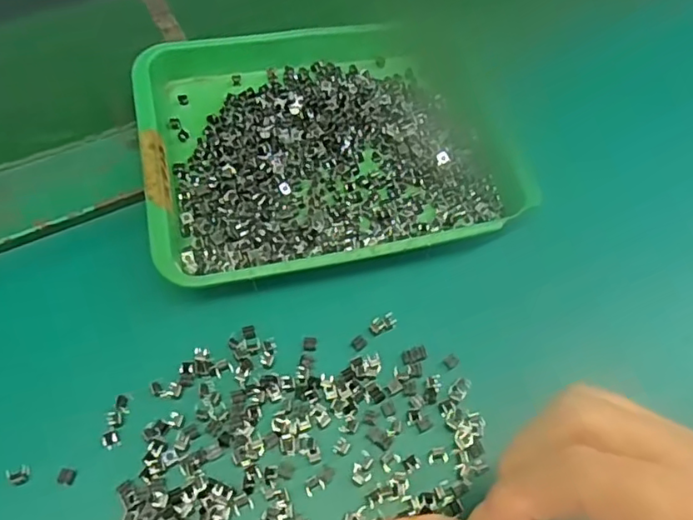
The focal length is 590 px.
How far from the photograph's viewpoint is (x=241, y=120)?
14.18 inches

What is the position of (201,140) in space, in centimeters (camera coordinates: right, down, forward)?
(-8.8, -7.2, 35.8)

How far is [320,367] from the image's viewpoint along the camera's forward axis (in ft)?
0.985

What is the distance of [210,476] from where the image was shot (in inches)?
10.55

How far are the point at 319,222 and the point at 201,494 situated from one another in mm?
153

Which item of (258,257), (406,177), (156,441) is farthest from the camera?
(406,177)

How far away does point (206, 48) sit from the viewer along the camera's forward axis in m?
0.377

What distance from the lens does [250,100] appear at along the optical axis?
0.371 meters

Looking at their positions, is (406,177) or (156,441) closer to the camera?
(156,441)

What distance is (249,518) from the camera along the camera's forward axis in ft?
0.857

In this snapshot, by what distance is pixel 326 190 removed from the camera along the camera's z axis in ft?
1.145

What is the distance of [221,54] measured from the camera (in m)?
0.383

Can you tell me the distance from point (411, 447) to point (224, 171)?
18.4cm

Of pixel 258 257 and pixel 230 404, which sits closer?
pixel 230 404

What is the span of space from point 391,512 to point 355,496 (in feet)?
0.057

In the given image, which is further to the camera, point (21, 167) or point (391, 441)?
point (21, 167)

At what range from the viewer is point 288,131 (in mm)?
361

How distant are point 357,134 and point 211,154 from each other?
9.0 cm

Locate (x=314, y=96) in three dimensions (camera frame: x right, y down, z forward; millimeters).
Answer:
(-20, -103, 372)

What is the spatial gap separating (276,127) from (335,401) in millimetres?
170

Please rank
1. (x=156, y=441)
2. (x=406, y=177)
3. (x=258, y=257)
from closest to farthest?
(x=156, y=441) → (x=258, y=257) → (x=406, y=177)

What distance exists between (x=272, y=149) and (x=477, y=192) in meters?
0.125

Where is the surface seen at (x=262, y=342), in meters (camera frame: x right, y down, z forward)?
(-0.043, 0.042, 0.305)
